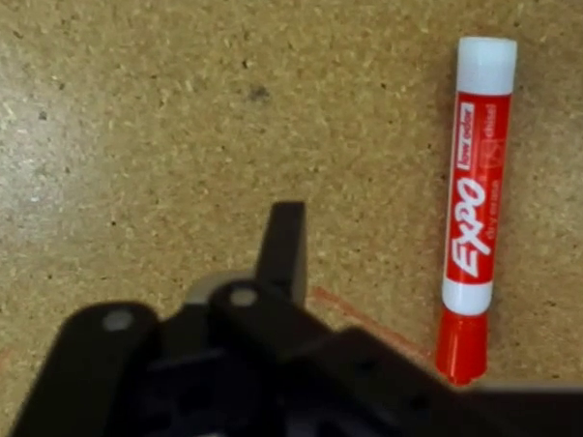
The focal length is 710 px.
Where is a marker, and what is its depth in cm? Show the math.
Position in the image: (476, 188)
Edges: (451, 209), (499, 212)
Size in the image = √((499 - 451)² + (212 - 209)²) = 48 px
True size ≈ 1.6 cm
Distance from the camera = focal length · true size / size in the image = 710 · 1.6 / 48 = 23.7 cm
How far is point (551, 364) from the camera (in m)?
0.271
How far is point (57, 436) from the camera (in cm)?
8.4
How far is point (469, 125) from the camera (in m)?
0.229
